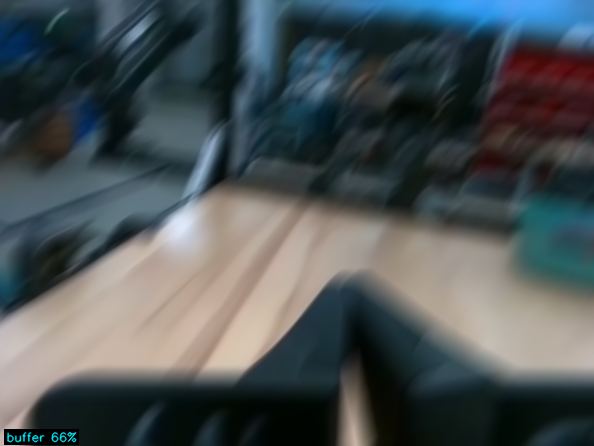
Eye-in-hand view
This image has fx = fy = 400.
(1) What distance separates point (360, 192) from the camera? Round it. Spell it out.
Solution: seventy-seven centimetres
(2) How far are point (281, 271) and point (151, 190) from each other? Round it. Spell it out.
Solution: thirty-three centimetres
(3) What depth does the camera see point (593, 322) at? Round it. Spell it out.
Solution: forty-six centimetres
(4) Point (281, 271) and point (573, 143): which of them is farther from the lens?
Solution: point (573, 143)
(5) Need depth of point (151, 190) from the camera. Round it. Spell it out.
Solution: sixty-nine centimetres
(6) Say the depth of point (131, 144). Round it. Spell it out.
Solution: eighty-three centimetres
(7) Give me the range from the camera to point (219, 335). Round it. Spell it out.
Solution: thirty-six centimetres
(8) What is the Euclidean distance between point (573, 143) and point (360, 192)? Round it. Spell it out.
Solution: four hundred two centimetres
